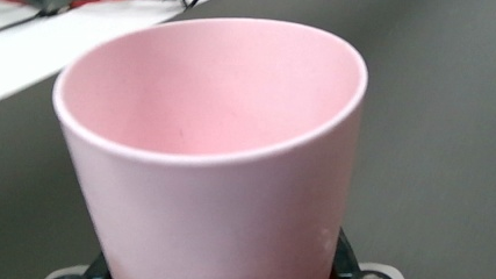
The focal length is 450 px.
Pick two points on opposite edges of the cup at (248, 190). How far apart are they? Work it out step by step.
Actual size ≈ 5.4 cm
Edge pixels: (83, 190), (346, 190)
Apparent size = 346 - 83 = 263 px
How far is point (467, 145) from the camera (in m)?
0.325
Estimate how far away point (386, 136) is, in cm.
33.2
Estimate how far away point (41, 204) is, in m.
0.270
